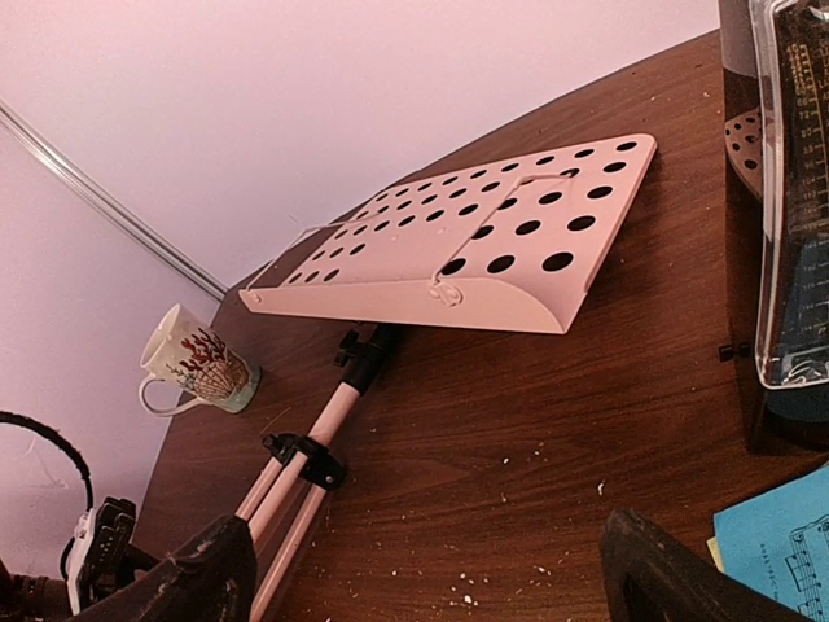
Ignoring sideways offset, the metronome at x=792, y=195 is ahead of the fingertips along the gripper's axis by 3.2 cm.
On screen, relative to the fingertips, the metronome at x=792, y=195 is higher.
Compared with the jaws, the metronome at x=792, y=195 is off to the right.
